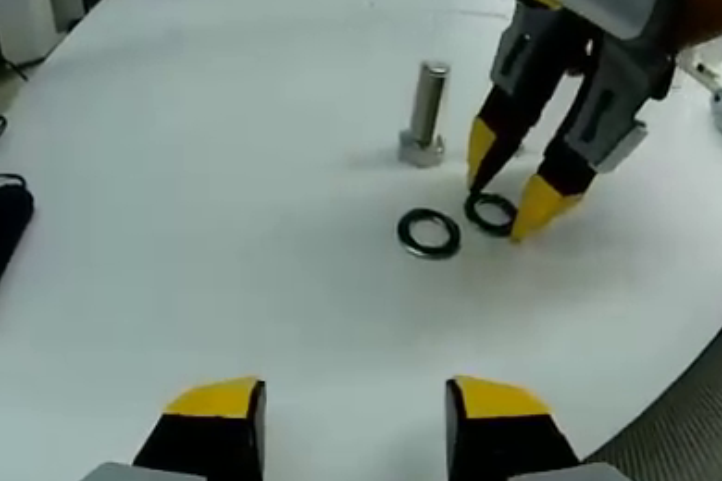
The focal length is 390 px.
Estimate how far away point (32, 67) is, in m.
2.512
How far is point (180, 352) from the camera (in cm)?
15.5
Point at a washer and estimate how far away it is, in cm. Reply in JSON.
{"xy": [413, 217], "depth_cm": 22.1}
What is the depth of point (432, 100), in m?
0.230
